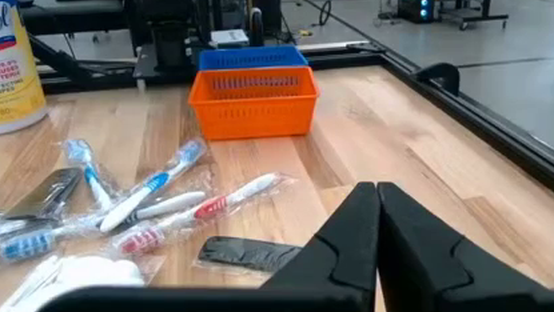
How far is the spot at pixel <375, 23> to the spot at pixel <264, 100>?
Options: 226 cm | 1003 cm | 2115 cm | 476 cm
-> 476 cm
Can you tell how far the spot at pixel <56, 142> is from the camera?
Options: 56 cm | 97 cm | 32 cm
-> 56 cm
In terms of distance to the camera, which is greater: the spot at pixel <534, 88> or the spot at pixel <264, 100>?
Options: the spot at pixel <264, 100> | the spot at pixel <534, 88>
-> the spot at pixel <534, 88>
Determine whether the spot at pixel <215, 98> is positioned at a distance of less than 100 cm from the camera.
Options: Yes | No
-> Yes
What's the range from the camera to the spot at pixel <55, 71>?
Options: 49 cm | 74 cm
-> 74 cm
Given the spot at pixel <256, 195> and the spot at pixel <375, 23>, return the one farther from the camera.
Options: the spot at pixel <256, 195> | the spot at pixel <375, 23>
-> the spot at pixel <375, 23>
